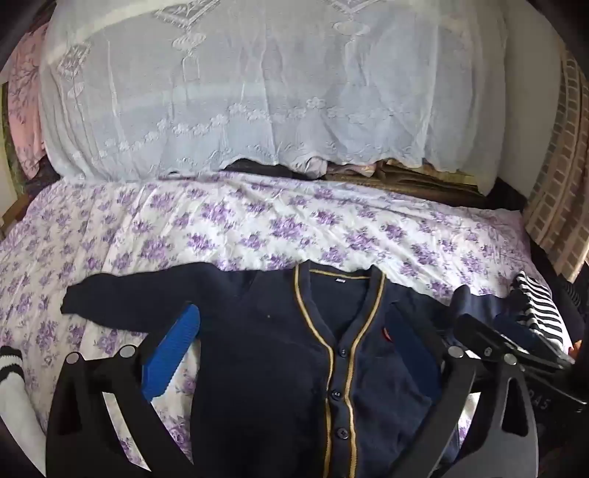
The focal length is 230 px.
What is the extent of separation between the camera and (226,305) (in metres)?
0.309

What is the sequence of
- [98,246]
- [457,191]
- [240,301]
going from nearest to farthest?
1. [240,301]
2. [98,246]
3. [457,191]

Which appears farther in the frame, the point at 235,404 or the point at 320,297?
the point at 320,297

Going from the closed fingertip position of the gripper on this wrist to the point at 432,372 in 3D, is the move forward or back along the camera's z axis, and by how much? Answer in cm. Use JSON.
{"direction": "back", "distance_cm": 7.1}

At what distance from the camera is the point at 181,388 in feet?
0.691

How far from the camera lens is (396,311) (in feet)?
0.318

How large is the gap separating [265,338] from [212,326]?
0.241 feet

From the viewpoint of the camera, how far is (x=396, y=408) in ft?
0.655

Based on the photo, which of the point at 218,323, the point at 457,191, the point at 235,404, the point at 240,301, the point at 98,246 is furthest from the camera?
the point at 457,191

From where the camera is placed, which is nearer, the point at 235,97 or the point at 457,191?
the point at 235,97

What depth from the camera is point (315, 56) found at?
0.455 meters

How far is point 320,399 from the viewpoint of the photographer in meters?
0.216

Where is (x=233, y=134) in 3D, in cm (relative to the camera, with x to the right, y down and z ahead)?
(-17.0, -31.2, 59.3)

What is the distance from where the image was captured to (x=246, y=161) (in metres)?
0.648

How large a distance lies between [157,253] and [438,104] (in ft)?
2.700

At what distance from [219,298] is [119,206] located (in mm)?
428

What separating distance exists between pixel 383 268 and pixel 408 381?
0.744 ft

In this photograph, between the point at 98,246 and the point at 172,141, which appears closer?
the point at 98,246

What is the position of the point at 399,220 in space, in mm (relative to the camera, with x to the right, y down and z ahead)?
(254, -50, 491)

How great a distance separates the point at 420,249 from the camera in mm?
440

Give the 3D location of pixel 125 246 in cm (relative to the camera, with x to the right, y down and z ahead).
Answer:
(-34.2, 1.1, 37.4)

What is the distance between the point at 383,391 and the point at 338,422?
2.92 inches

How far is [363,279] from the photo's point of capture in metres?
0.382

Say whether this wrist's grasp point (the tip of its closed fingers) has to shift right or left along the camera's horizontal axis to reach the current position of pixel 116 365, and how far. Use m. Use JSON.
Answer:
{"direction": "left", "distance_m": 0.063}

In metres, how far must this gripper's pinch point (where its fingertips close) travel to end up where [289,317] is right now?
0.195

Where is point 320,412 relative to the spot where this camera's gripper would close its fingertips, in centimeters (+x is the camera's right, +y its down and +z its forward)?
(3.2, 15.8, 6.8)

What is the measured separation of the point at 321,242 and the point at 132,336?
37.9cm
